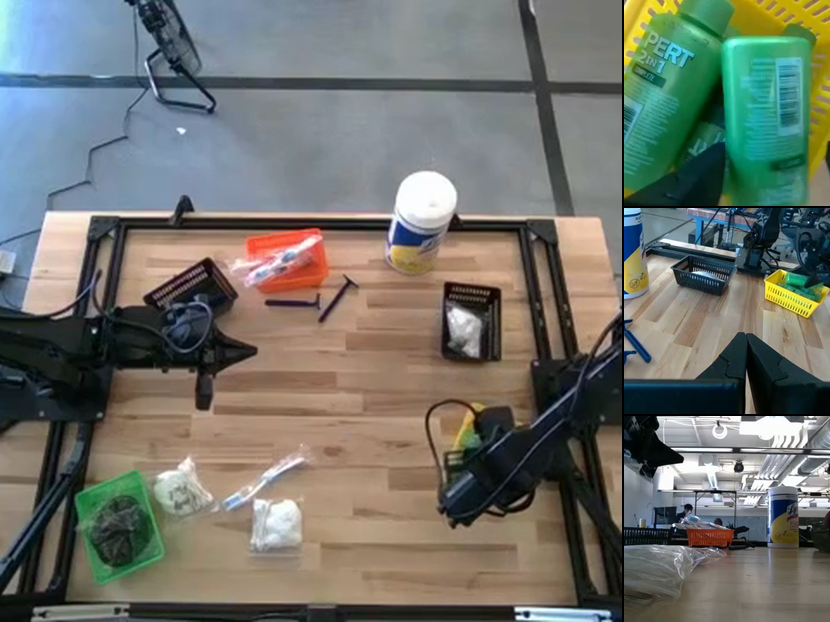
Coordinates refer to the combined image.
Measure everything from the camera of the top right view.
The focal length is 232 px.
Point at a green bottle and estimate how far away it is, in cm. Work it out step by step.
Position in the image: (764, 124)
Opposite edges: (725, 136), (807, 136)
Size in the image = 807 - 725 = 82 px
True size ≈ 3.5 cm
Distance = focal length * true size / size in the image = 232 * 3.5 / 82 = 9.9 cm
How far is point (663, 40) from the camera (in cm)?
9.8
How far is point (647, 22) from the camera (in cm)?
10.0
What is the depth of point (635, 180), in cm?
10.5
